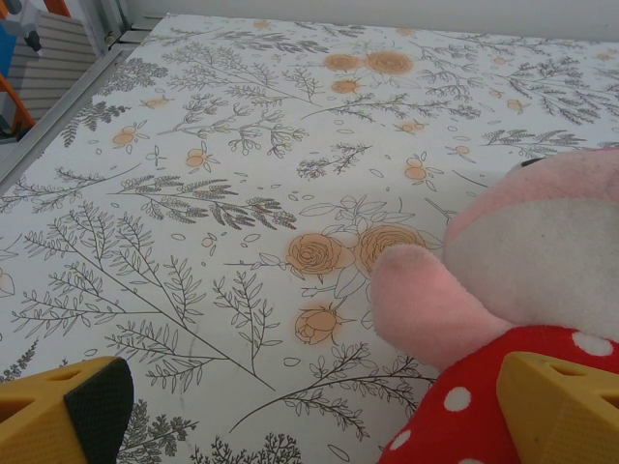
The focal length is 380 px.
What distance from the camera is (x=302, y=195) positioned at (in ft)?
0.740

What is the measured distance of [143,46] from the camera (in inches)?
13.51

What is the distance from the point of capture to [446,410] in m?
0.101

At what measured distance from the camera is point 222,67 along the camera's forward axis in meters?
0.320

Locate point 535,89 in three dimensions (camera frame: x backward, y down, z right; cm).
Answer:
(-30.0, -11.4, 18.3)

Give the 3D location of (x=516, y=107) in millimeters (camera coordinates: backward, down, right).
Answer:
(-285, -94, 160)

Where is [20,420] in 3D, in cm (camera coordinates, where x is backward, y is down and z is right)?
(-6.3, 3.1, -4.7)

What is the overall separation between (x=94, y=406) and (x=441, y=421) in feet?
0.276

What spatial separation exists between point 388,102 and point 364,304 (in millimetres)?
173

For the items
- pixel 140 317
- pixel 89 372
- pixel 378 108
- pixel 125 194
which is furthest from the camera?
pixel 378 108

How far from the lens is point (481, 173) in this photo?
23.9cm

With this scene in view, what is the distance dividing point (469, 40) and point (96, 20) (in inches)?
15.14

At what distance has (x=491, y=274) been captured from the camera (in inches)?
4.78

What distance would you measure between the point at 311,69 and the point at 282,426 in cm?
27.3

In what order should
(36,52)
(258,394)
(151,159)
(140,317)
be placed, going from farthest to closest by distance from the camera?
(36,52) > (151,159) > (140,317) > (258,394)

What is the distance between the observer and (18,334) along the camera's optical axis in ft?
0.556

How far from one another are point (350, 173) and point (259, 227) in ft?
0.226

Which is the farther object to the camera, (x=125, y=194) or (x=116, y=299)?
(x=125, y=194)

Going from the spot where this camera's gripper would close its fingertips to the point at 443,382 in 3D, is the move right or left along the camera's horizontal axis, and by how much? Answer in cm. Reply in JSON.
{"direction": "right", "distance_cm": 3.8}

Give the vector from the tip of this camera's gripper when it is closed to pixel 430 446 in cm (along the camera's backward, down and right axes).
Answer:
(-0.3, 2.0, 3.0)

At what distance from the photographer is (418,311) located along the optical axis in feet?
0.367

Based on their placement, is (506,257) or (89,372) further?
(506,257)

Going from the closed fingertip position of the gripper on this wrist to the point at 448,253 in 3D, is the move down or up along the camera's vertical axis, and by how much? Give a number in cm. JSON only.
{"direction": "up", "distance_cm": 2.7}

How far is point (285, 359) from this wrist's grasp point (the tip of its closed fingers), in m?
0.074

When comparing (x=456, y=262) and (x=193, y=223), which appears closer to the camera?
(x=456, y=262)

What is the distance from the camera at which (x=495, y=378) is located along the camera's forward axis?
9.9cm

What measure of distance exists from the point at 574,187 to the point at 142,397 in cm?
17.4
